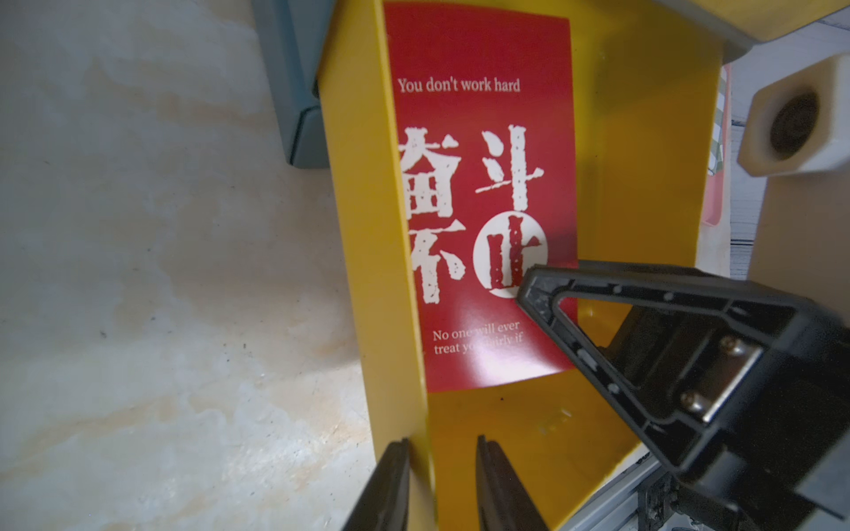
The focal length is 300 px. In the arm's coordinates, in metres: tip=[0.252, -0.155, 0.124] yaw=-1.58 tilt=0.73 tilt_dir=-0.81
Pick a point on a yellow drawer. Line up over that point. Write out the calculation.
Yellow drawer: pixel (630, 164)
Where the gripper would land: (339, 364)
Error right in the picture ≈ 0.148 m
Error up in the picture ≈ 0.116 m
Picture right, in the arm's axes = (cos(yaw), sin(yaw)) = (cos(-1.58), sin(-1.58)) = (-0.009, -1.000)
Picture up, in the arm's axes = (-sin(yaw), cos(yaw)) = (1.000, -0.009)
Move = error right · picture right + error up · picture up = 0.148 · (-0.009, -1.000) + 0.116 · (1.000, -0.009) = (0.115, -0.149) m
Target = tip + move = (0.252, -0.155) + (0.115, -0.149) = (0.367, -0.304) m
Length of the move = √(0.115² + (-0.149)²) = 0.188 m
Lined up already (within 0.02 m)? 0.188 ≥ 0.02, so no
